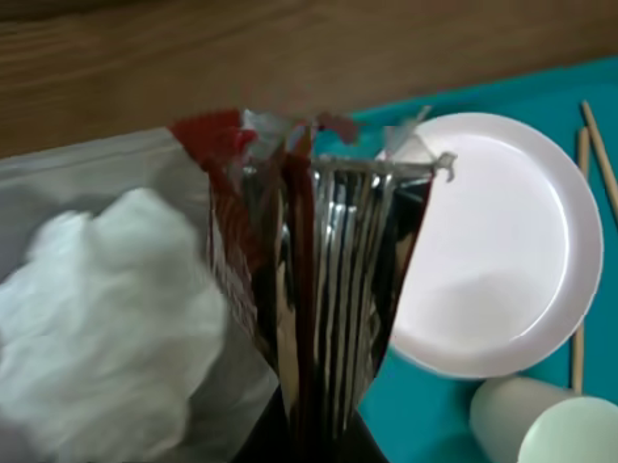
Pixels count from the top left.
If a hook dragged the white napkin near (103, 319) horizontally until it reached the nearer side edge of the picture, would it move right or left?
Left.
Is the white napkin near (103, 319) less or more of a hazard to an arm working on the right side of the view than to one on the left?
Less.
